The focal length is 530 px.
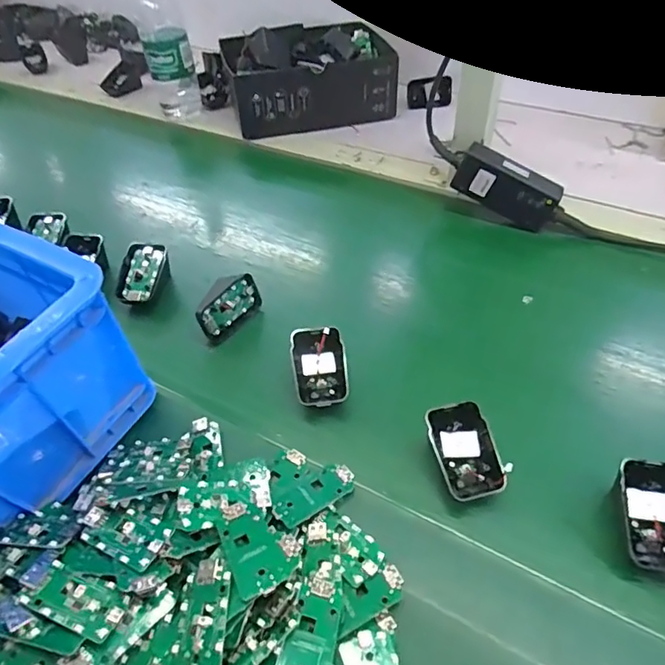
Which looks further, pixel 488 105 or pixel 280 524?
pixel 488 105

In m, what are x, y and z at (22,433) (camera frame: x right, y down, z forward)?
(-0.207, 0.067, 0.352)

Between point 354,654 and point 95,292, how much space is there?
0.914 ft

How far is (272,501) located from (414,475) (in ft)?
0.39

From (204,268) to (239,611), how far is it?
15.05 inches

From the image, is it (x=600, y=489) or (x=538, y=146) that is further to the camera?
(x=538, y=146)

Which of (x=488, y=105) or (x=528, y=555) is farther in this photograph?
(x=488, y=105)

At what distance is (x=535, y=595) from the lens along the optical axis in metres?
0.34

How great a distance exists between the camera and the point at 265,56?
782 millimetres

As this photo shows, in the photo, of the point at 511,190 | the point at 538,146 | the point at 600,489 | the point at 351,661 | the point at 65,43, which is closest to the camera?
the point at 351,661

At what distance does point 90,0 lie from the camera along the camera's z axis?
3.947 feet

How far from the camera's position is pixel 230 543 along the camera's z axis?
336 millimetres

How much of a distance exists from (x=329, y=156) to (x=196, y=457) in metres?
0.48

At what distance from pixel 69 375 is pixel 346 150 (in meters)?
0.51

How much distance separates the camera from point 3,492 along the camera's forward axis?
0.36 meters

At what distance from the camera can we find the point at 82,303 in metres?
0.35

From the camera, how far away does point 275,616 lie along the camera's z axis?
0.31 metres

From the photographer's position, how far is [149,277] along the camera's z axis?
551 mm

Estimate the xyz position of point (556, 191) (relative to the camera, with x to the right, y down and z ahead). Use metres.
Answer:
(0.245, -0.155, 0.577)

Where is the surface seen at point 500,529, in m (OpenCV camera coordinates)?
(0.122, 0.143, 0.381)

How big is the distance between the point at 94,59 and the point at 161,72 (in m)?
0.41

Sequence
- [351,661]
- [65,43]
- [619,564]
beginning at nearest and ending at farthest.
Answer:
[351,661] < [619,564] < [65,43]

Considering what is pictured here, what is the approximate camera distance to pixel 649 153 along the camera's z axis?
2.357ft
